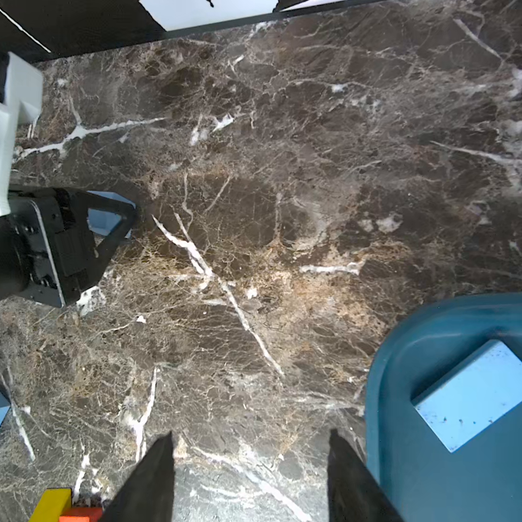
Please, the length of the tray block? Measure in centimetres.
Answer:
Around 6 cm.
Tell me how far into the scene the tray block sits, measured from the camera. Measure in centimetres.
Answer:
Around 18 cm.
